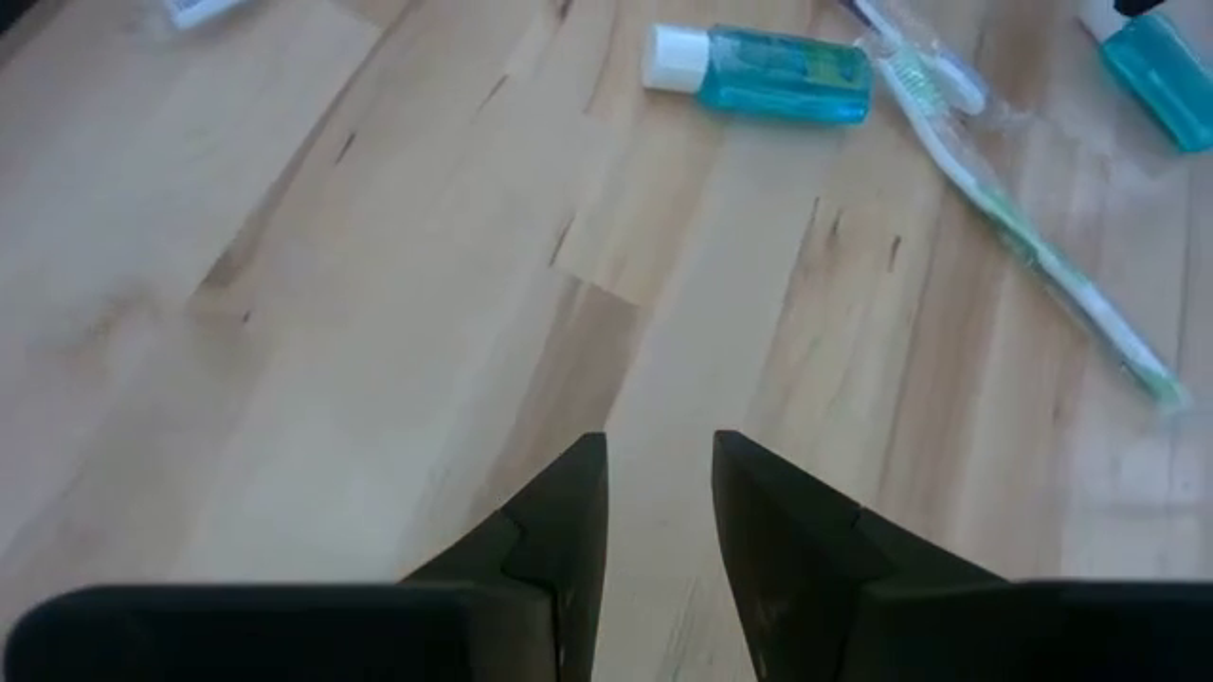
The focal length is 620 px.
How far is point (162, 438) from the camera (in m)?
0.171
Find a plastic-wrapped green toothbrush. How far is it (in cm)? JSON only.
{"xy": [903, 69], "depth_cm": 26.0}
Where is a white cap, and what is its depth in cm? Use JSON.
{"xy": [679, 44], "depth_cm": 22.7}
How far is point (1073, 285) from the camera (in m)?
0.253
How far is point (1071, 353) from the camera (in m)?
0.251
